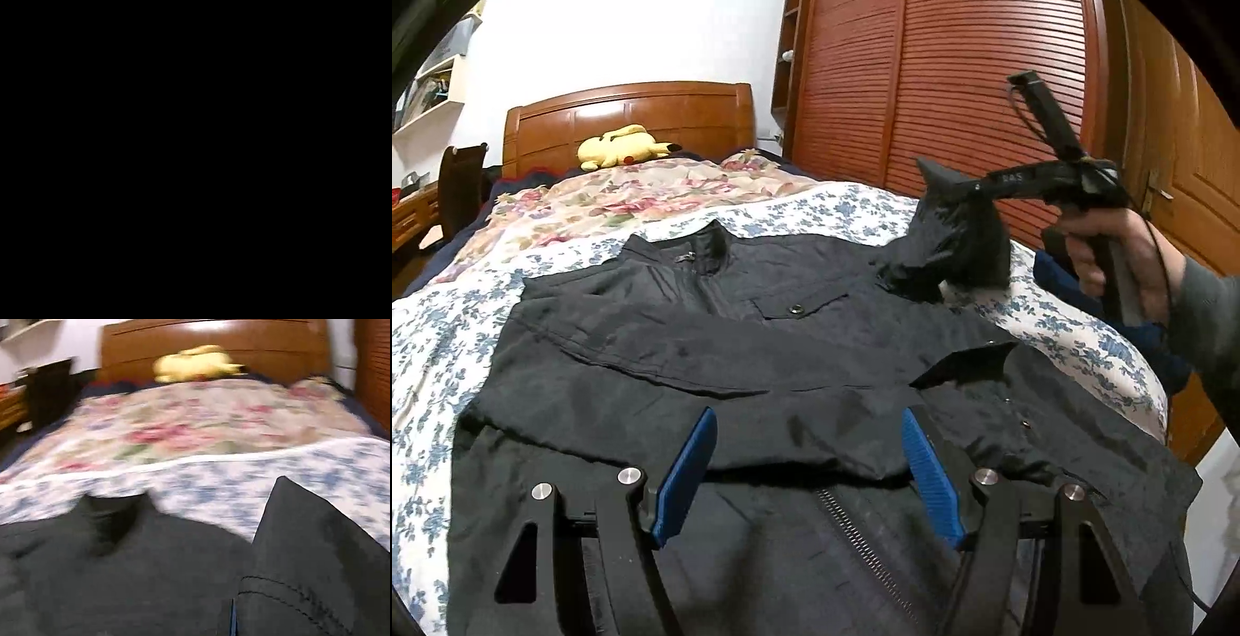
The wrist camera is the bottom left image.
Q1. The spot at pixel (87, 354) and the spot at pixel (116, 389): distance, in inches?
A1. 20.9 in

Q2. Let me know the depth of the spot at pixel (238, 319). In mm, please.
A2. 1571 mm

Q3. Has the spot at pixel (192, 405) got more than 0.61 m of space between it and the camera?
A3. Yep

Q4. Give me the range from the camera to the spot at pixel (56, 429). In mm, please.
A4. 1278 mm

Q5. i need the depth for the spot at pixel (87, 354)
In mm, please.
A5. 1858 mm

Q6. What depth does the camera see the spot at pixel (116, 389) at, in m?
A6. 1.637 m

